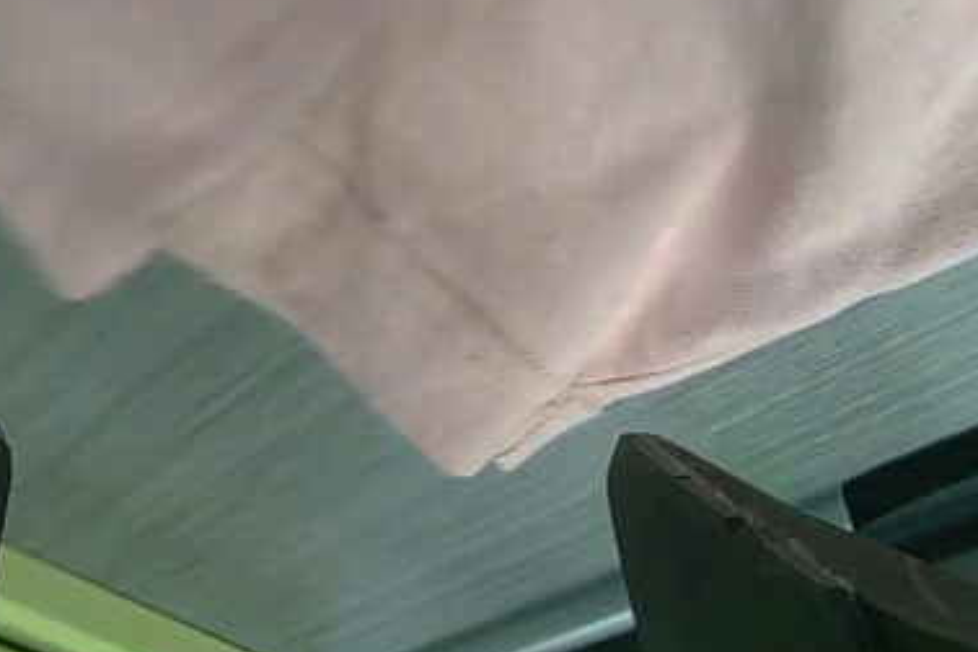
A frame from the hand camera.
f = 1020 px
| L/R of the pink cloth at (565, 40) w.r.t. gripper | Right |
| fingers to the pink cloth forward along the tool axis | 46 millimetres |
